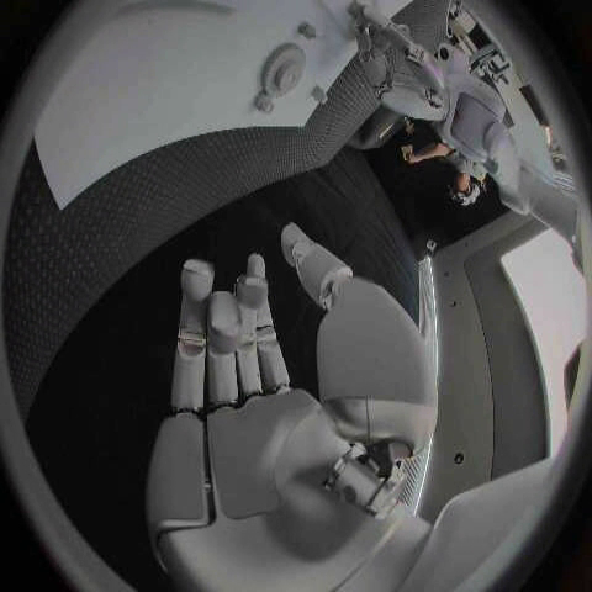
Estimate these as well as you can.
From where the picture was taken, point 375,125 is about 98.2 centimetres away.
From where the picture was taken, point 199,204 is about 24.9 centimetres away.
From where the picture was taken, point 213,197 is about 27.3 centimetres away.
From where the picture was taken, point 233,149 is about 20.8 centimetres away.
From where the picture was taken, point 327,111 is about 29.0 centimetres away.
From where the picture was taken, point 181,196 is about 19.7 centimetres away.
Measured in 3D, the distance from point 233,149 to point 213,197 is 9.2 centimetres.
